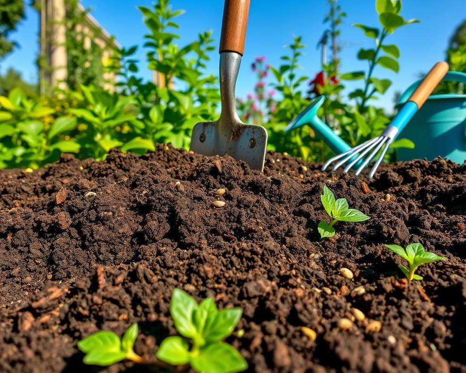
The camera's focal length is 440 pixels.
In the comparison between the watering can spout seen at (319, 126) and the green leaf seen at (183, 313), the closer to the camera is the green leaf.
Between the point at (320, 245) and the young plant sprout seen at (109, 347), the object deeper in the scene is the point at (320, 245).
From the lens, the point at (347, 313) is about 37.4cm away.
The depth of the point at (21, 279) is 45.8cm.
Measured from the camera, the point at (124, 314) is 37.8cm away.
